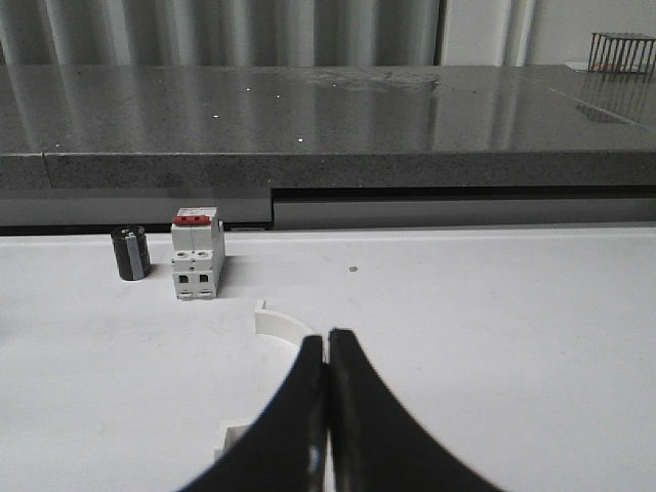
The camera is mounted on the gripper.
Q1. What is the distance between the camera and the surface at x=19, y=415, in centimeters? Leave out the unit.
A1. 33.7

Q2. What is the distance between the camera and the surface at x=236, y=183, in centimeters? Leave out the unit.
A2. 53.3

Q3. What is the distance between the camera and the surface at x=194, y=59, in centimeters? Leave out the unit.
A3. 108.8

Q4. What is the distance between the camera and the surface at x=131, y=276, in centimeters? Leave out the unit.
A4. 47.7

